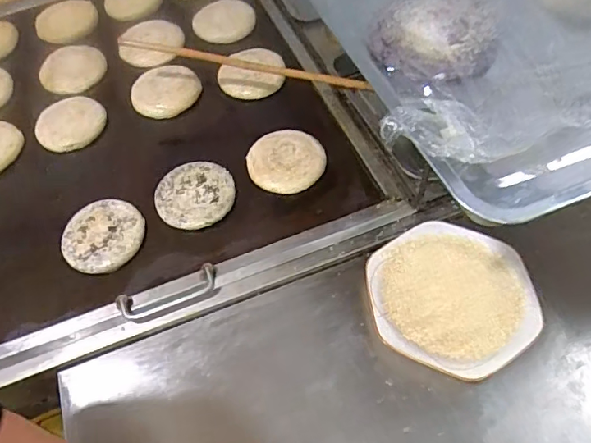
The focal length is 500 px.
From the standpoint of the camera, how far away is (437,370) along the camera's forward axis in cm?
62.2

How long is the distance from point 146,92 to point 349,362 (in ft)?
2.061

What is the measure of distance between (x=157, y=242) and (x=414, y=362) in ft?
1.351

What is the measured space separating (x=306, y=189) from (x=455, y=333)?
316 millimetres

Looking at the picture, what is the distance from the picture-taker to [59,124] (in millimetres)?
900

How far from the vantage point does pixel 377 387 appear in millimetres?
626

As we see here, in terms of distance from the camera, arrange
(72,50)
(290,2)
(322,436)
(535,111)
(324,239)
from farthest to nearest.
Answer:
1. (290,2)
2. (72,50)
3. (324,239)
4. (322,436)
5. (535,111)

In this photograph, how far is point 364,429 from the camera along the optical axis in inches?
23.39

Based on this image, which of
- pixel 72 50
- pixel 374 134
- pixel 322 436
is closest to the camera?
pixel 322 436

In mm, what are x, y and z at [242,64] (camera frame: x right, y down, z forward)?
(-102, -303, 964)

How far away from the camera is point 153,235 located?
776mm

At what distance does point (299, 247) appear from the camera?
2.398 feet

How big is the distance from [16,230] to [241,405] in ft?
1.657

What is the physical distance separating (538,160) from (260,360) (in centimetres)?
40.5

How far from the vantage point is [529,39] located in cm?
50.7

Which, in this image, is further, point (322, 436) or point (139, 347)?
point (139, 347)

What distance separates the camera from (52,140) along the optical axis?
880mm

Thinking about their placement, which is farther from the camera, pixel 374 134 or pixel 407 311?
pixel 374 134

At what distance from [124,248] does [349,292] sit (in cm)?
33.8

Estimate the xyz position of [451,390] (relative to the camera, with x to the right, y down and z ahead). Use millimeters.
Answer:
(189, 206, 623)

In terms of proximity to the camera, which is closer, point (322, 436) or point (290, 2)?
point (322, 436)

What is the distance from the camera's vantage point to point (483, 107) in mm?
458

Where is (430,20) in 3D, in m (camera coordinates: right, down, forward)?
(0.138, -0.205, 0.522)
